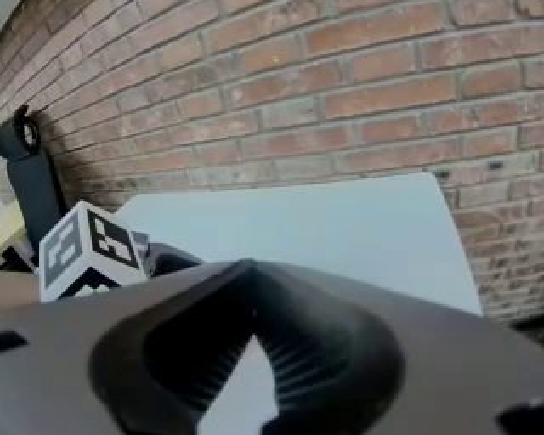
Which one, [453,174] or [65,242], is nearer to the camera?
[65,242]

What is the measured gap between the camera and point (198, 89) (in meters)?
0.451

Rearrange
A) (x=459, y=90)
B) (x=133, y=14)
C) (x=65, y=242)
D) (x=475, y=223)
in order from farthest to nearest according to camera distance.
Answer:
(x=475, y=223)
(x=133, y=14)
(x=459, y=90)
(x=65, y=242)

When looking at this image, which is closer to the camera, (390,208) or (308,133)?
(390,208)

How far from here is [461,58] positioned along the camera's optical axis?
28.9 cm

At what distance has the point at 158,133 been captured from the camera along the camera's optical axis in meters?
0.556

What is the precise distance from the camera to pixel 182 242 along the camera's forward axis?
0.515m

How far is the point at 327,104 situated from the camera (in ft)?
1.326

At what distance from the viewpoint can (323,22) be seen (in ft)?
1.026

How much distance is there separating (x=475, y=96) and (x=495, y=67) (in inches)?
2.29

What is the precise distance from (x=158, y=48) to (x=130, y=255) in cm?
42.8

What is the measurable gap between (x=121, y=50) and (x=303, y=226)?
53.5 cm

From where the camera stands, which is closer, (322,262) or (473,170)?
(322,262)

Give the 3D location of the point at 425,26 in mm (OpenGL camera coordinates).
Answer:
(236, 267, -274)

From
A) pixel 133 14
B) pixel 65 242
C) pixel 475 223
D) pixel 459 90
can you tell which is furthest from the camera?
pixel 475 223

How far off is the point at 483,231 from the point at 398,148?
300 mm

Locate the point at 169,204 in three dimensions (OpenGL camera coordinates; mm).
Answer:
(-264, 25, -644)

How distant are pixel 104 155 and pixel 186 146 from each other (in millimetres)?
325

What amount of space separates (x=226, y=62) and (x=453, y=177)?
480 mm

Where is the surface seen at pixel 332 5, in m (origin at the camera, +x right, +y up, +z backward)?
(0.095, 0.310, -0.292)

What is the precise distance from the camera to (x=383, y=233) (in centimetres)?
37.4

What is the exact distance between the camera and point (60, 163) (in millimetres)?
799

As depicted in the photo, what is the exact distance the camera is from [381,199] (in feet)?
1.396
